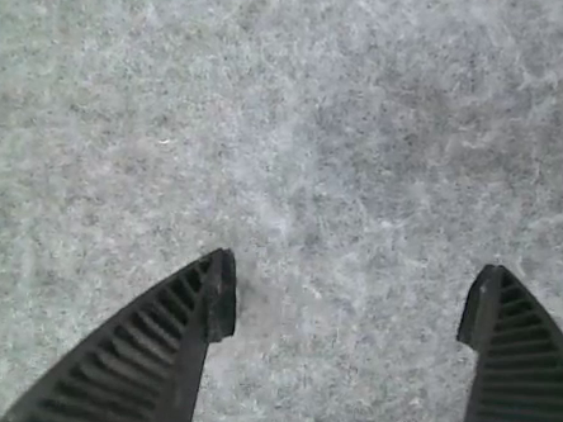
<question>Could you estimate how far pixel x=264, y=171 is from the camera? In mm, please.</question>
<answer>Roughly 186 mm</answer>
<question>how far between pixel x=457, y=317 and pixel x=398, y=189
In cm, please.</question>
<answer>Roughly 4.6 cm</answer>
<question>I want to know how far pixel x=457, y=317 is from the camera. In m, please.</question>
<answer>Roughly 0.189 m</answer>
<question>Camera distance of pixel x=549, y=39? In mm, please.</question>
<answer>Roughly 172 mm</answer>
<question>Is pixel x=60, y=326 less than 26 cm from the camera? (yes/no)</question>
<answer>Yes</answer>
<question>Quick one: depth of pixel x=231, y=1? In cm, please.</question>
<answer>Roughly 17.8 cm</answer>
